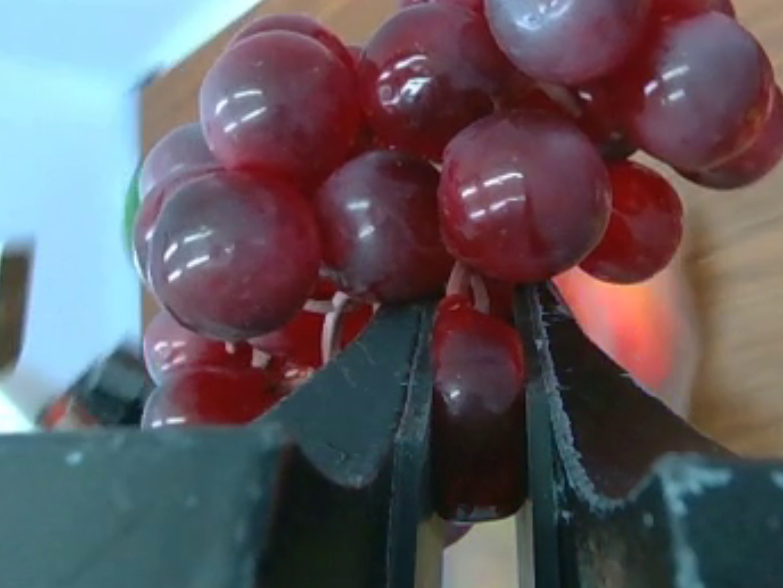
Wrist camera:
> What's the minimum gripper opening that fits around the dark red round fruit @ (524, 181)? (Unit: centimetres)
Maybe 2.0 cm.
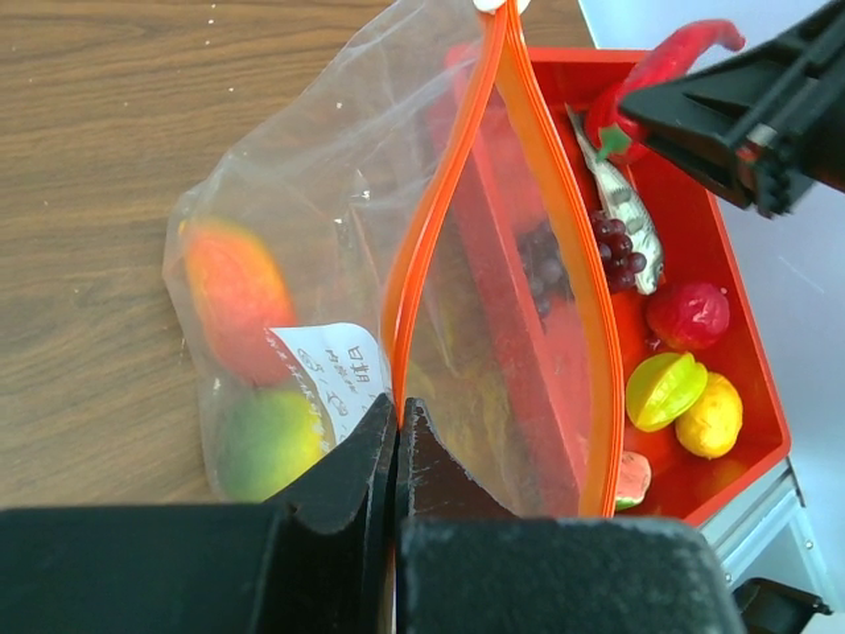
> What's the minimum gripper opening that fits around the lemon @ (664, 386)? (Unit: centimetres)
Maybe 6.0 cm.
